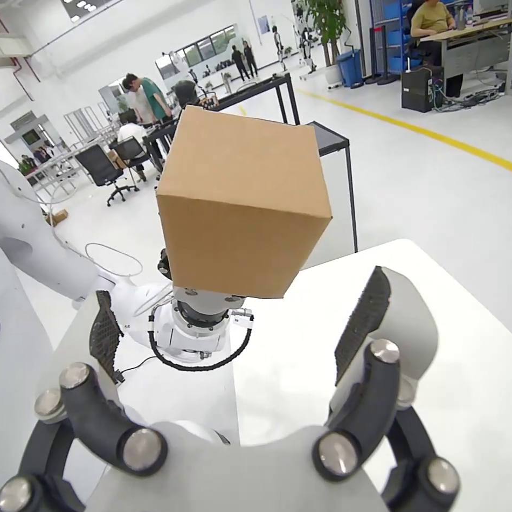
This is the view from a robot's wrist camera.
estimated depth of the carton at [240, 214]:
12.0cm.
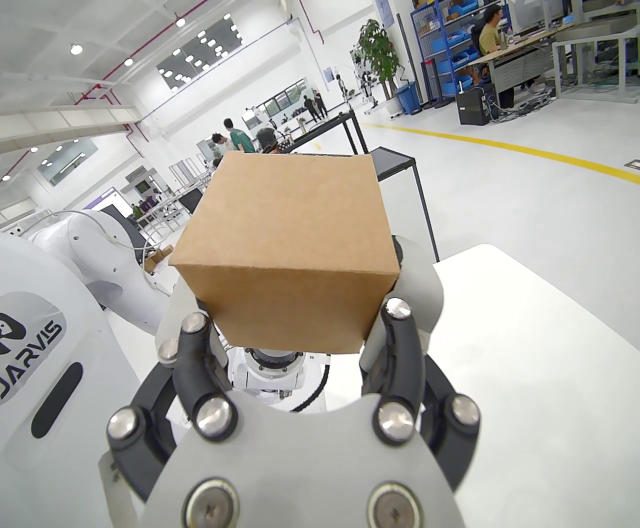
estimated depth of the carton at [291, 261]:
8.1cm.
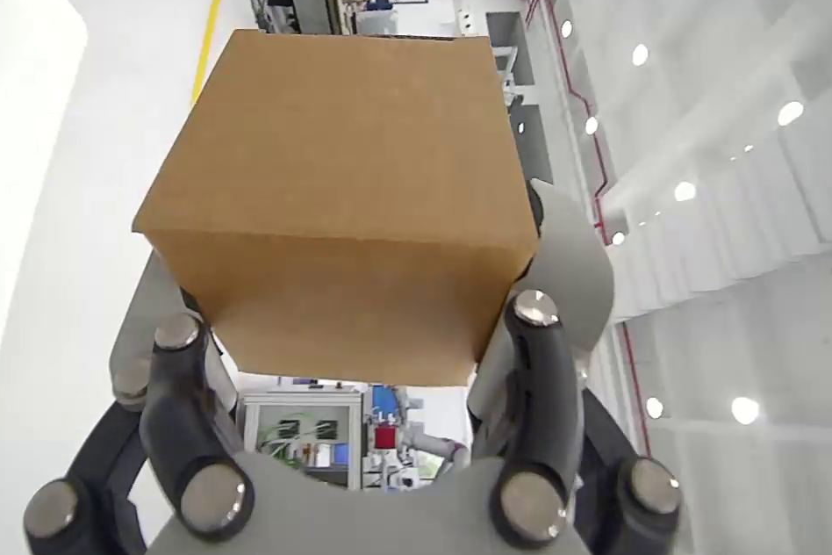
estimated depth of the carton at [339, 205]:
8.4cm.
